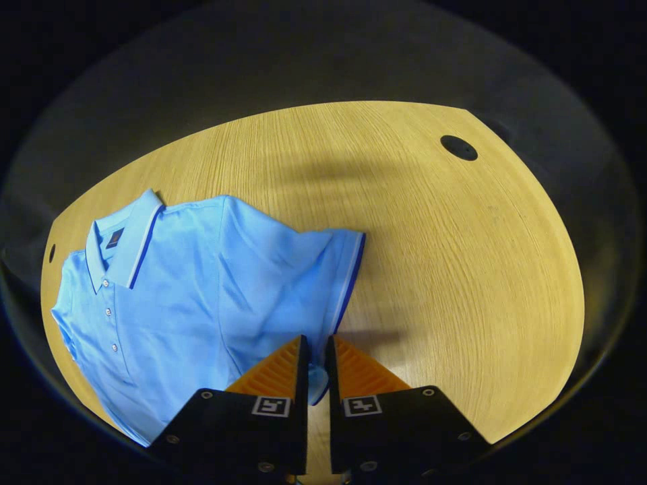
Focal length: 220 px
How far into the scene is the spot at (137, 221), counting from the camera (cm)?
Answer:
17.3 cm
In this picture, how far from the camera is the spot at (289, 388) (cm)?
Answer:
7.7 cm
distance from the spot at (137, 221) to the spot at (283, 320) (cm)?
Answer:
20.3 cm
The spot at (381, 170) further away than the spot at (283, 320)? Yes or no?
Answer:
yes
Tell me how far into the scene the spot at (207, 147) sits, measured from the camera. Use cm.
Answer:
22.1 cm
